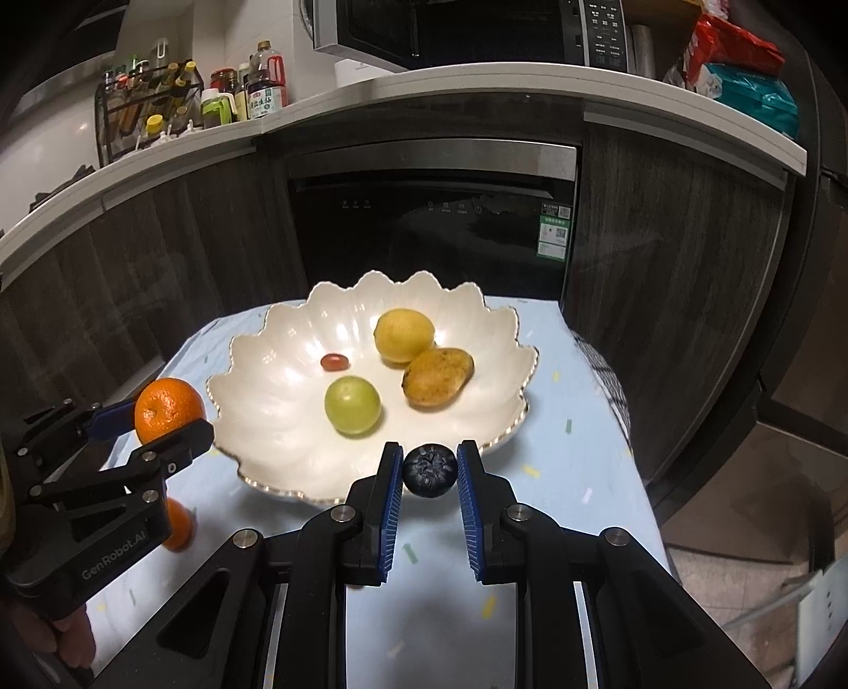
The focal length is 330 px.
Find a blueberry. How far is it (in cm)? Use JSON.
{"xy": [431, 465], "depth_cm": 11.3}
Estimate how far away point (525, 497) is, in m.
0.221
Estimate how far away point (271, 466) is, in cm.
22.6
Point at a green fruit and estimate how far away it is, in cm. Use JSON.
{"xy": [351, 400], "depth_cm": 25.2}
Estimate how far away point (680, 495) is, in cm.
45.6
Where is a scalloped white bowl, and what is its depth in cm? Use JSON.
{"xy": [272, 424], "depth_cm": 27.2}
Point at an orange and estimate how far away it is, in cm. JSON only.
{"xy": [169, 403], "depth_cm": 12.8}
